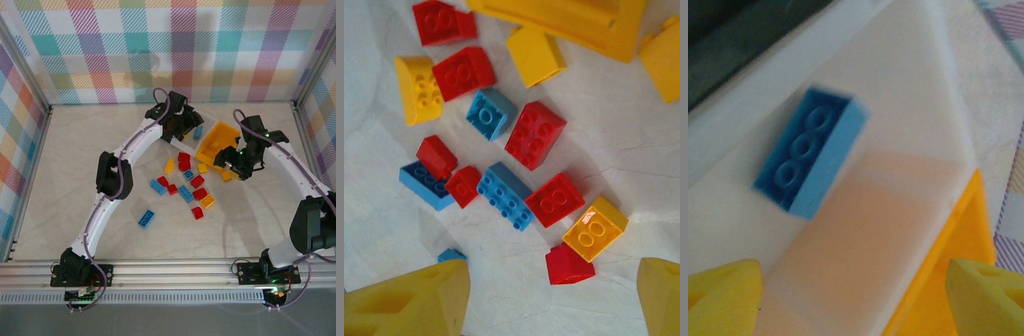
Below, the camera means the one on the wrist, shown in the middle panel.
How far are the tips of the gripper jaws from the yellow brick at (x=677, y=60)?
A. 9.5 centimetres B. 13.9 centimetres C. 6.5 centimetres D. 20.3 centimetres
B.
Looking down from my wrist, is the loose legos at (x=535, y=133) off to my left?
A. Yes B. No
A.
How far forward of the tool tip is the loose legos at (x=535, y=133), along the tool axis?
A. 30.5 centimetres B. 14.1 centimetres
B.
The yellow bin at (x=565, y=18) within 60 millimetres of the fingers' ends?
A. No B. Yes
A.
